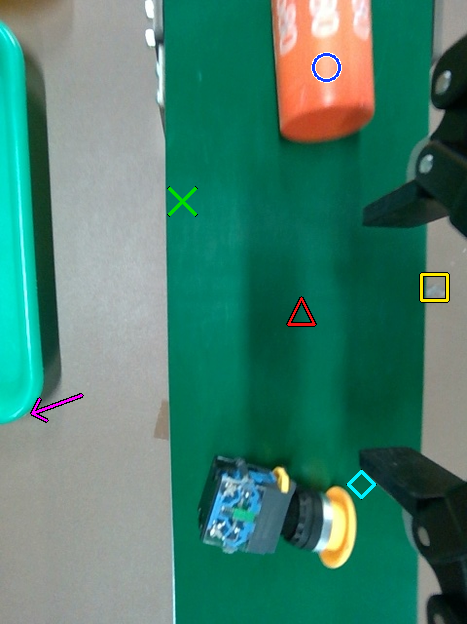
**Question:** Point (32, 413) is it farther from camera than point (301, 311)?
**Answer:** Yes

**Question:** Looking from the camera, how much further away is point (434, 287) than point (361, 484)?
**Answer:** 7.3 cm

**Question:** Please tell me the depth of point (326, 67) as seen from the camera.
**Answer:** 17.5 cm

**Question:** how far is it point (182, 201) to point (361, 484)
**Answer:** 19.1 cm

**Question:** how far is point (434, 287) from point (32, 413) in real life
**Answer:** 31.6 cm

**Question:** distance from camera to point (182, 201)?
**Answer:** 19.9 cm

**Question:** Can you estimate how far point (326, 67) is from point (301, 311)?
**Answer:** 12.0 cm

